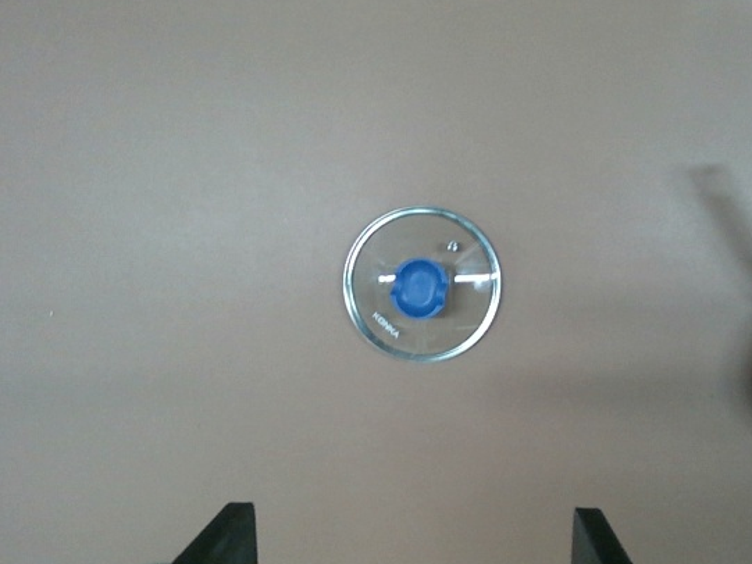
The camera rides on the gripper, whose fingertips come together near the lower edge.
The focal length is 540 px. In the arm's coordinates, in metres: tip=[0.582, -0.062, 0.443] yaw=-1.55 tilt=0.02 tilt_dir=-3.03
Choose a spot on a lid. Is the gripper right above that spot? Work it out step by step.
Lid: pixel (424, 284)
Spot straight below the gripper: (440, 348)
Error right in the image ≈ -0.012 m
Error up in the image ≈ 0.074 m
Image right, in the arm's axes = (cos(yaw), sin(yaw)) = (cos(-1.55), sin(-1.55)) = (0.021, -1.000)
Image up, in the arm's axes = (-sin(yaw), cos(yaw)) = (1.000, 0.021)
Move = error right × image right + error up × image up = -0.012 × (0.021, -1.000) + 0.074 × (1.000, 0.021) = (0.074, 0.014) m
New position = tip + move = (0.582, -0.062) + (0.074, 0.014) = (0.656, -0.048) m
Length of the move = √(0.074² + 0.014²) = 0.075 m
Lined up (within 0.02 m)? 0.075 ≥ 0.02, so no
